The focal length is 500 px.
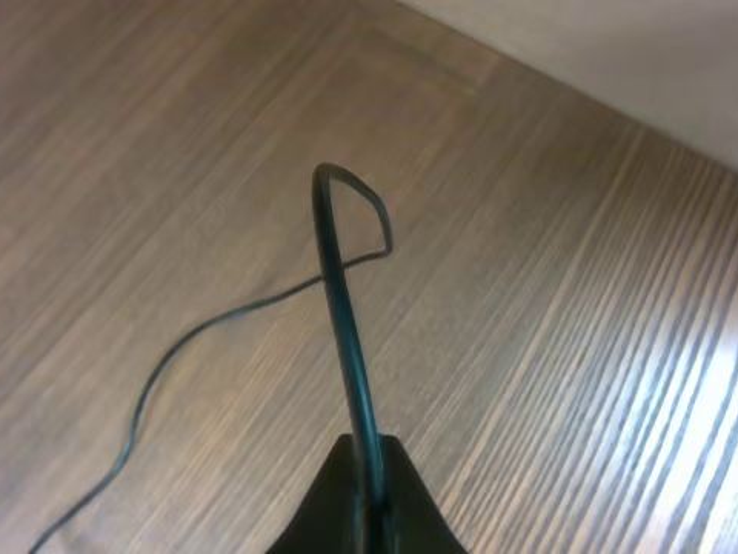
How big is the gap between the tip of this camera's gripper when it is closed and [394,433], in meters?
0.221

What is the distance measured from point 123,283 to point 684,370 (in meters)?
0.374

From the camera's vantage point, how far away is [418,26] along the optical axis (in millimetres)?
401

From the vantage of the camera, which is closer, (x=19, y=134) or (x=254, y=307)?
(x=254, y=307)

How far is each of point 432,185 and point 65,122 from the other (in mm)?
280

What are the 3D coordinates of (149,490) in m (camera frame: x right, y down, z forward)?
(-0.131, 0.127, 0.297)

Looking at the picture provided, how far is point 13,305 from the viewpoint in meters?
0.330

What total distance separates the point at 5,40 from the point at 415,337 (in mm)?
401

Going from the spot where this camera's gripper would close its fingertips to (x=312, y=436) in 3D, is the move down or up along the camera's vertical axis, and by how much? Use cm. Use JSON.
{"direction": "down", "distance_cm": 6.3}

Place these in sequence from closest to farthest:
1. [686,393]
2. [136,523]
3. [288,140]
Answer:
[136,523], [686,393], [288,140]

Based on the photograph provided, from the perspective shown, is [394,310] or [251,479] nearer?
[251,479]

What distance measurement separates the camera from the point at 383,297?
333 mm

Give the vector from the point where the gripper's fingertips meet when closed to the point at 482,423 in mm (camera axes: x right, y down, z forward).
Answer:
(70, 57, 214)

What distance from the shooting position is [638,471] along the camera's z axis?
302mm

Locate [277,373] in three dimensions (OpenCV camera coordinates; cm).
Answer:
(-5.8, 6.1, 31.8)

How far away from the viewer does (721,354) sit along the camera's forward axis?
0.324 metres

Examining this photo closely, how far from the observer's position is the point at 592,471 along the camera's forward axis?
0.990 feet

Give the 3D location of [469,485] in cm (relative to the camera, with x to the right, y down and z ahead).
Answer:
(6.0, 12.5, 29.9)

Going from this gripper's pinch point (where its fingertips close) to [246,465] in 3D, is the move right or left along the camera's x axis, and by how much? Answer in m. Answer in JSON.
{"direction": "left", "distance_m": 0.074}

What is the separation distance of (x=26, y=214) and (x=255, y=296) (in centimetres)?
17.7

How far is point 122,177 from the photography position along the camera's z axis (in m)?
0.359

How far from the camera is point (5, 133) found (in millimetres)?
371

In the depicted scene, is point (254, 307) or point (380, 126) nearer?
point (254, 307)

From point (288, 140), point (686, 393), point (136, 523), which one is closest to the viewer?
point (136, 523)

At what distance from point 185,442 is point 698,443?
0.318 m

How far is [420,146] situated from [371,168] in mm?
41

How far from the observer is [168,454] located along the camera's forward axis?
303mm
